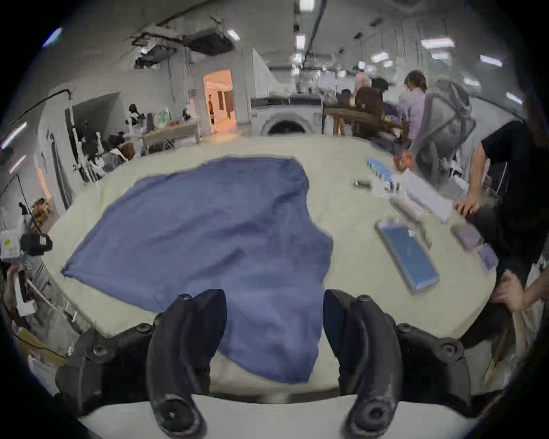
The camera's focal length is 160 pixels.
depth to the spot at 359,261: 21.8 centimeters
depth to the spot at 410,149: 74.4 centimeters
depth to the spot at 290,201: 32.5 centimeters
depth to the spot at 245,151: 68.2 centimeters
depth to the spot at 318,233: 25.8 centimeters
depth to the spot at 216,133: 469.1 centimeters
